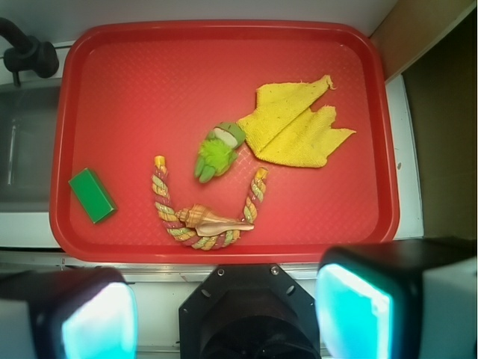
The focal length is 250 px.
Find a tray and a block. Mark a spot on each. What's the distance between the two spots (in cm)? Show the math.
Tray: pixel (135, 90), depth ≈ 30.5 cm
Block: pixel (92, 194), depth ≈ 27.8 cm
Offset across the image ≈ 13.6 cm
Depth offset = 30.5 - 27.8 = 2.7 cm
Straight-line distance = √(offset across the image² + depth offset²) = √(13.6² + 2.7²) = 13.9 cm
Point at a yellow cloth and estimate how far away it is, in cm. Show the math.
Pixel: (295, 127)
Edge pixels: (276, 83), (314, 167)
Size in the image = √((314 - 276)² + (167 - 83)²) = 92 px
Actual size ≈ 11.3 cm
Distance from the camera = focal length × actual size / size in the image = 250 × 11.3 / 92 = 30.7 cm
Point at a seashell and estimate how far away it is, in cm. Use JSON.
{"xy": [213, 220], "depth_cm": 26.5}
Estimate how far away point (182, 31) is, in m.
0.309
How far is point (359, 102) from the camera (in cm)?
30.5
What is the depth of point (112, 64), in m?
0.310
